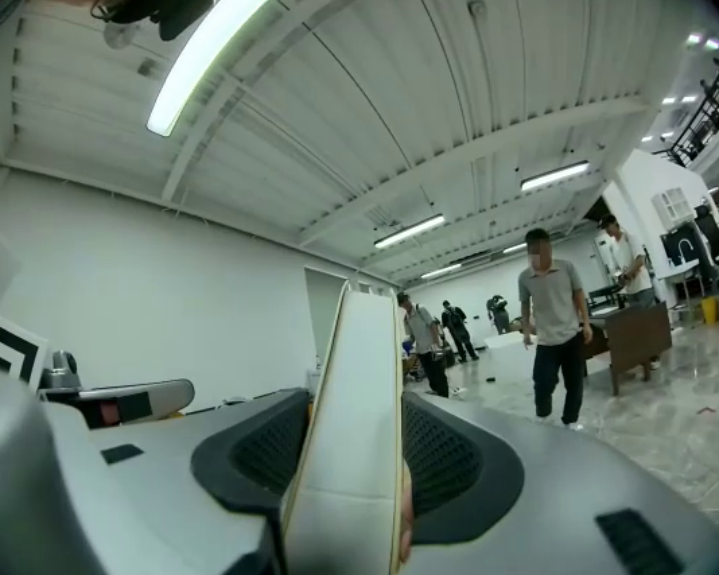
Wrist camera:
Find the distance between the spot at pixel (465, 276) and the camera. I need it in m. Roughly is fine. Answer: approximately 5.2 m
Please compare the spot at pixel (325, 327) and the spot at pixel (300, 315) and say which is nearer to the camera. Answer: the spot at pixel (300, 315)
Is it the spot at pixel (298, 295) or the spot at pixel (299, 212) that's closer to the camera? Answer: the spot at pixel (299, 212)
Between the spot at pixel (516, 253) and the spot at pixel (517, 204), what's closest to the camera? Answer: the spot at pixel (517, 204)
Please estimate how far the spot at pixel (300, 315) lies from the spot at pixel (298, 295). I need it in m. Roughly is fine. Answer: approximately 0.3 m
